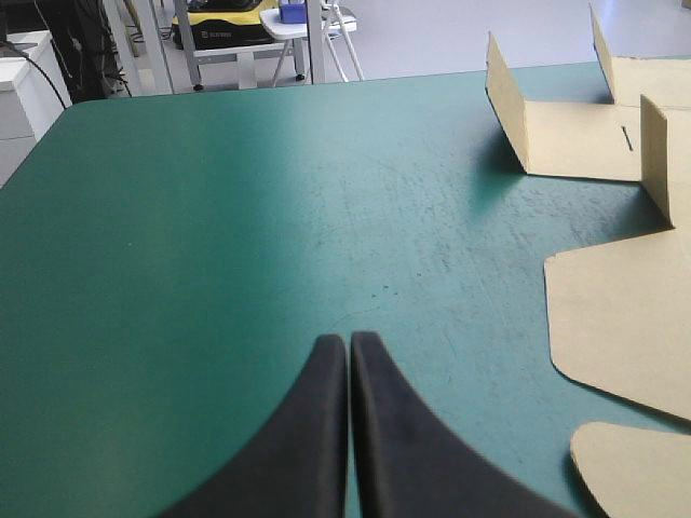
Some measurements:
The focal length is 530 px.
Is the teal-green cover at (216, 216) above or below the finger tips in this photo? above
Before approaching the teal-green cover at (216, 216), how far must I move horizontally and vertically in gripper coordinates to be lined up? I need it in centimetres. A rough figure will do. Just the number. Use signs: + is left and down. (11, 9)
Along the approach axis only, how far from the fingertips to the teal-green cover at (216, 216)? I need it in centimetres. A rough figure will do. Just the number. 37
